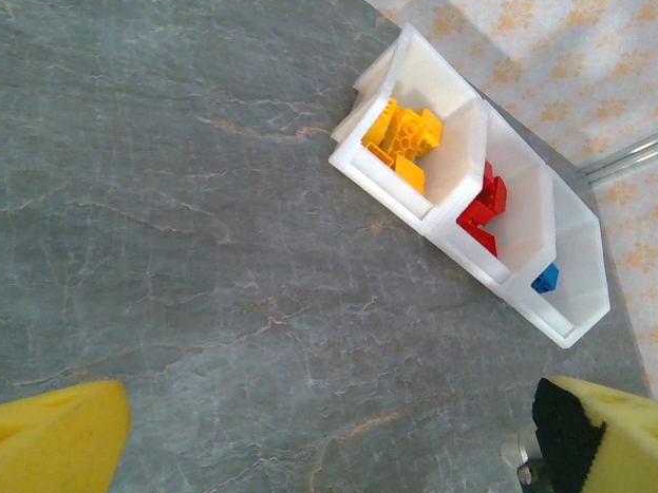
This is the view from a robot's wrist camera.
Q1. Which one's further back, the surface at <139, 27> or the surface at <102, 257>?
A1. The surface at <139, 27>.

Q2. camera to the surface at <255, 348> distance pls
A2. Approximately 28.5 cm.

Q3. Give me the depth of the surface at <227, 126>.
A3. Approximately 33.9 cm.

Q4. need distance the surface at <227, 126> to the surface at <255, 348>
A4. Approximately 18.0 cm.

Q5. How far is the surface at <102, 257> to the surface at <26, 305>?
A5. Approximately 4.6 cm.

